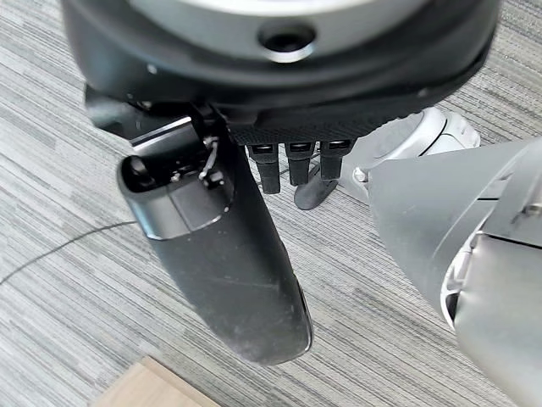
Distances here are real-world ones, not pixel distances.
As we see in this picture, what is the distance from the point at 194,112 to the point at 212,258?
0.04 metres

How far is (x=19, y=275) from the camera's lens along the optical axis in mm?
808

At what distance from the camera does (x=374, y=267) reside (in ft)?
1.93

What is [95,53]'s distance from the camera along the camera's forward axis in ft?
0.16

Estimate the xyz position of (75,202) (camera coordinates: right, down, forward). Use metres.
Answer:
(-0.550, -0.027, 0.725)

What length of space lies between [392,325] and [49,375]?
1091 millimetres

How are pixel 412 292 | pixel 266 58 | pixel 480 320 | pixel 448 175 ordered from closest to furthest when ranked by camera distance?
pixel 266 58
pixel 480 320
pixel 448 175
pixel 412 292

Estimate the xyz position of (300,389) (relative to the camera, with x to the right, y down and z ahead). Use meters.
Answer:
(0.078, 0.465, 0.670)

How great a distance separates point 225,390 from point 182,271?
2.662ft

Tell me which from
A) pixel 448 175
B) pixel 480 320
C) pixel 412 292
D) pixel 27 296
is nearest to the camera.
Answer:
pixel 480 320

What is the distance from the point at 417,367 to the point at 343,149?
0.70 metres

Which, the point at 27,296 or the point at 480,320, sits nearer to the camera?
the point at 480,320

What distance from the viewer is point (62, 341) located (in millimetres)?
813

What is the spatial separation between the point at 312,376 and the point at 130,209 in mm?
740

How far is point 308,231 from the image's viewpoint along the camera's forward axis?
60.5 cm

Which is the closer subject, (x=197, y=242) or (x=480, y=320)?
(x=197, y=242)

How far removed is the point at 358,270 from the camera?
597 mm

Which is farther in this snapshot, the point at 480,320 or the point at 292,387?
the point at 292,387

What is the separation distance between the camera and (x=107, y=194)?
70.1cm

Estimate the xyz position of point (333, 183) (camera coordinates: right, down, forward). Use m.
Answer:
(0.138, -0.062, 0.564)

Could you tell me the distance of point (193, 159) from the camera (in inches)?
2.59

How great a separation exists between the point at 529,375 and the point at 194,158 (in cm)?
14.1

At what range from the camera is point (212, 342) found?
0.70 metres
